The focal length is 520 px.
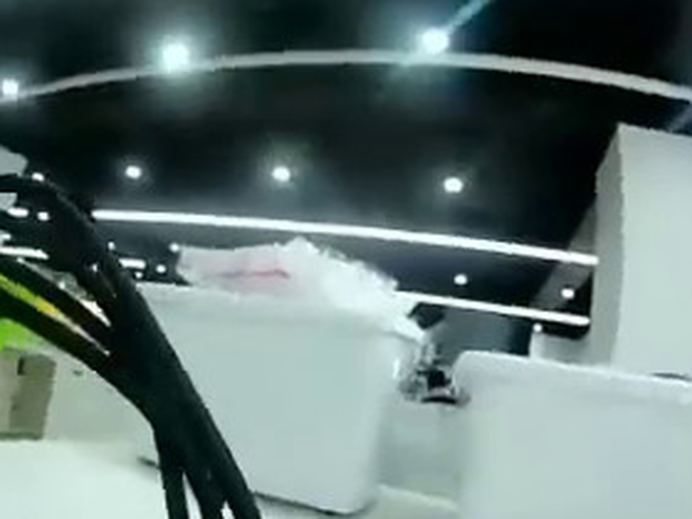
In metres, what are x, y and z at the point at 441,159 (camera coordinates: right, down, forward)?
(0.786, -0.810, 4.158)

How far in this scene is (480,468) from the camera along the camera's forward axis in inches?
22.53

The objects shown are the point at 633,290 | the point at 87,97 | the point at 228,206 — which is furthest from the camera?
the point at 228,206

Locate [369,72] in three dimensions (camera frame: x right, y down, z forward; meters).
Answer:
(0.192, -1.234, 3.329)

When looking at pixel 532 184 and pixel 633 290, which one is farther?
pixel 532 184

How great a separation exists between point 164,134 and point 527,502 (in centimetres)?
446.4

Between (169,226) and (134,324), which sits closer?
(134,324)

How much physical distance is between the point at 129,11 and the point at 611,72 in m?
2.882

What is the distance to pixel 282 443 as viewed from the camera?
672mm

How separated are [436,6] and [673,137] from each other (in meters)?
1.599

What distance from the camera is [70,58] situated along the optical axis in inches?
131.98

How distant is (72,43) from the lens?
3.190 m

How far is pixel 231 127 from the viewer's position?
4180 mm

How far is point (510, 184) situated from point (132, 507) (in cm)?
419.9

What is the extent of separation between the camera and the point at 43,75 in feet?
11.576

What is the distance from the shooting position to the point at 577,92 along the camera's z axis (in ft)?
9.912

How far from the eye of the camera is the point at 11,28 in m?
2.972

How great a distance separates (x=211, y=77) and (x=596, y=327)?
10.112 ft

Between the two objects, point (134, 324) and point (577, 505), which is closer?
point (134, 324)

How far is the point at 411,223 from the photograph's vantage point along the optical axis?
5.226 meters

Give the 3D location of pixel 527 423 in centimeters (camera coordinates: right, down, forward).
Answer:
(21.7, 18.2, 56.1)

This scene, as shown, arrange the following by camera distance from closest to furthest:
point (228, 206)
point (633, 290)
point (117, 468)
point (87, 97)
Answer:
1. point (117, 468)
2. point (633, 290)
3. point (87, 97)
4. point (228, 206)

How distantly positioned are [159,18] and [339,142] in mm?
1741
